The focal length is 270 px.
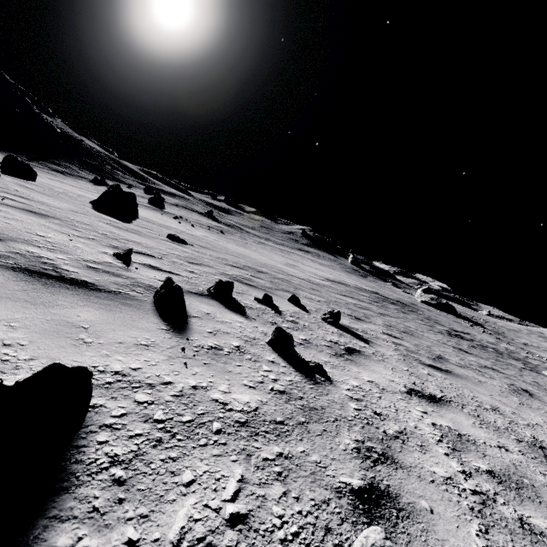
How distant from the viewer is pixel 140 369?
5.21ft

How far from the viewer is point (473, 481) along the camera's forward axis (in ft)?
5.62

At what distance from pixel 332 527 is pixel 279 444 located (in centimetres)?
42

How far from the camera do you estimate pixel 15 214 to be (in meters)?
4.41

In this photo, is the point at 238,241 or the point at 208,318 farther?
the point at 238,241

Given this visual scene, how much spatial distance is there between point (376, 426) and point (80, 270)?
3168 millimetres

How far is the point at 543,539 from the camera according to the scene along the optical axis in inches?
55.7

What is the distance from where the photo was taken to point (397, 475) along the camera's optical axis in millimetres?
1496

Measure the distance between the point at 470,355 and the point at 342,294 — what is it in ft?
19.7

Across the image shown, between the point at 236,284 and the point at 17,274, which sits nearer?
the point at 17,274

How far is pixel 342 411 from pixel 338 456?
54 cm

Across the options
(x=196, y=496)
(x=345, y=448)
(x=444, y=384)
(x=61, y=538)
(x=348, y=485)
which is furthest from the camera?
(x=444, y=384)

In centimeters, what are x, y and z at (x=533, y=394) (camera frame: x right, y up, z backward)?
(619, -288, -650)

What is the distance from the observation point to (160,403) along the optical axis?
1367 millimetres

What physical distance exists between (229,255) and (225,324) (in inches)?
368

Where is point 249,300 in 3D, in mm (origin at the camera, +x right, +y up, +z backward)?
(-415, -458, -4656)

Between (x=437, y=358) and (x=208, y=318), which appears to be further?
(x=437, y=358)

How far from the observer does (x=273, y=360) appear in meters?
2.47

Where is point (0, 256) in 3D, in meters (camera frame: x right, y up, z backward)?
(-2.47, 0.15, -2.48)

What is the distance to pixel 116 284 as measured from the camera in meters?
2.92

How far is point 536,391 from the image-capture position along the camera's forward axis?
7262mm

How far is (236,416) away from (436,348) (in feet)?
27.4

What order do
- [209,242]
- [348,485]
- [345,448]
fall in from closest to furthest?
[348,485]
[345,448]
[209,242]
